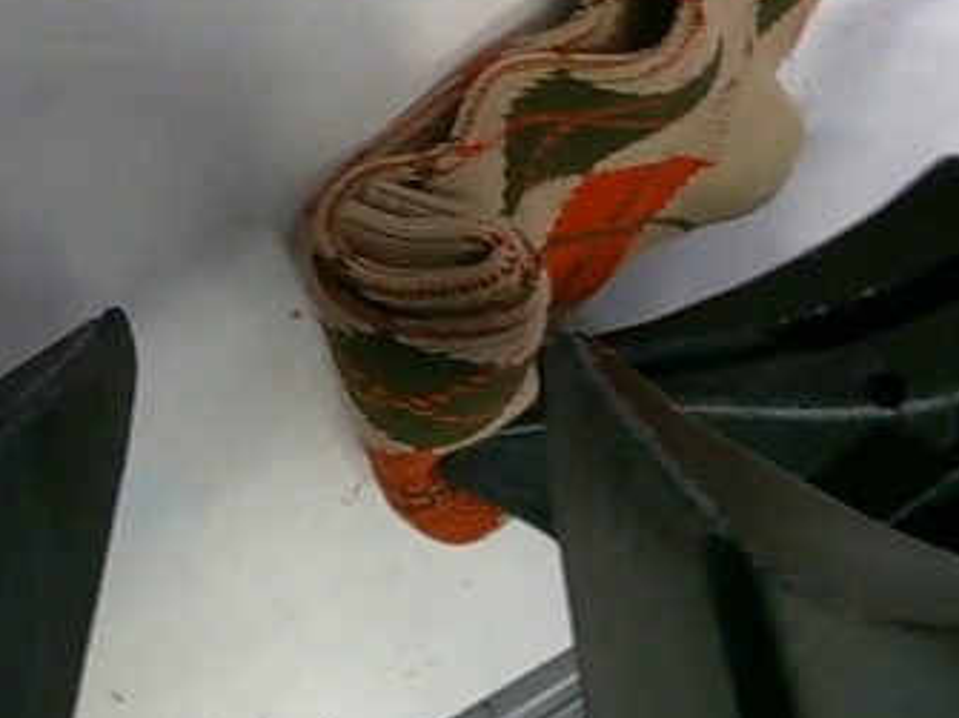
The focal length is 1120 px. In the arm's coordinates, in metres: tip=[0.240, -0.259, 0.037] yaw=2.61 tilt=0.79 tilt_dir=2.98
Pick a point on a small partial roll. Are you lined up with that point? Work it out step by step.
Small partial roll: at (445, 273)
Spot straight below the gripper: (210, 252)
Error right in the image ≈ 0.025 m
Error up in the image ≈ -0.004 m
Image right, in the arm's axes = (cos(yaw), sin(yaw)) = (cos(2.61), sin(2.61)) = (-0.862, 0.507)
Image up, in the arm's axes = (-sin(yaw), cos(yaw)) = (-0.507, -0.862)
Move = error right × image right + error up × image up = 0.025 × (-0.862, 0.507) + (-0.004) × (-0.507, -0.862) = (-0.020, 0.016) m
New position = tip + move = (0.240, -0.259) + (-0.020, 0.016) = (0.220, -0.243) m
Distance to move = √((-0.020)² + 0.016²) = 0.026 m
Lined up (within 0.02 m)? 0.026 ≥ 0.02, so no
